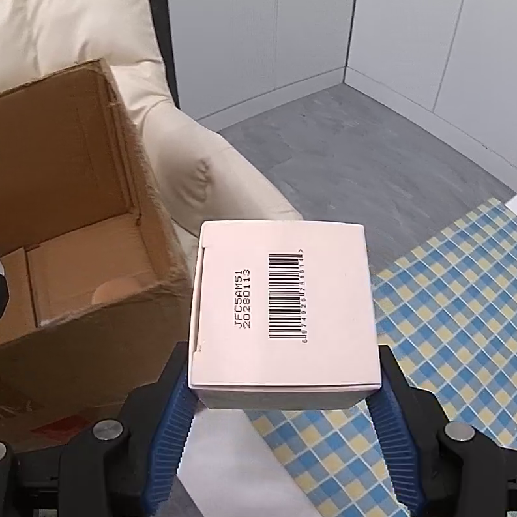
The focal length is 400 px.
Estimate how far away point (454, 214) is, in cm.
110.7
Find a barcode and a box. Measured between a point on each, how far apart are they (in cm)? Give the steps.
Barcode: at (284, 266), depth ~ 11.2 cm
Box: at (281, 334), depth ~ 10.3 cm
Offset in the image plane ~ 1.7 cm
Depth offset = 11.2 - 10.3 = 0.9 cm
Total distance = sqrt(offset in the image plane**2 + depth offset**2) = sqrt(1.7**2 + 0.9**2) = 1.9 cm
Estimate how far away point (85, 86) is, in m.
0.337
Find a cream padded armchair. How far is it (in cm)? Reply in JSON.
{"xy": [56, 19], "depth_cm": 41.4}
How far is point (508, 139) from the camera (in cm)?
110.6
